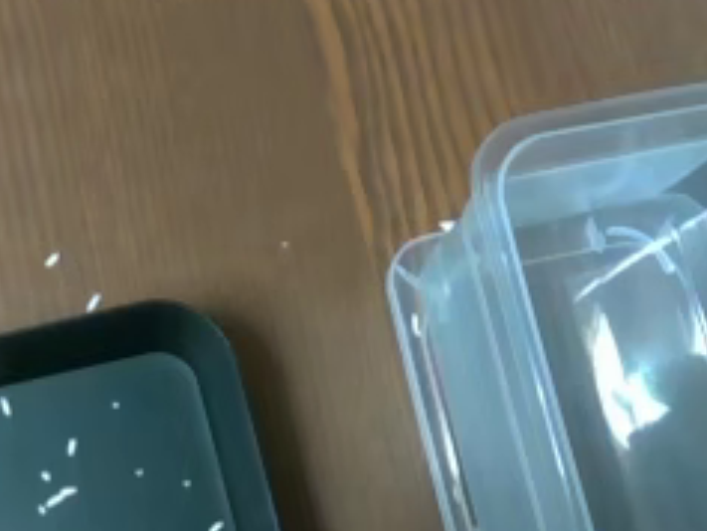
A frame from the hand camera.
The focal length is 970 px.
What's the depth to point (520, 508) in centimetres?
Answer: 33 cm
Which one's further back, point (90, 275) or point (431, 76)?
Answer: point (431, 76)
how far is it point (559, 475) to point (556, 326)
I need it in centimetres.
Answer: 13 cm
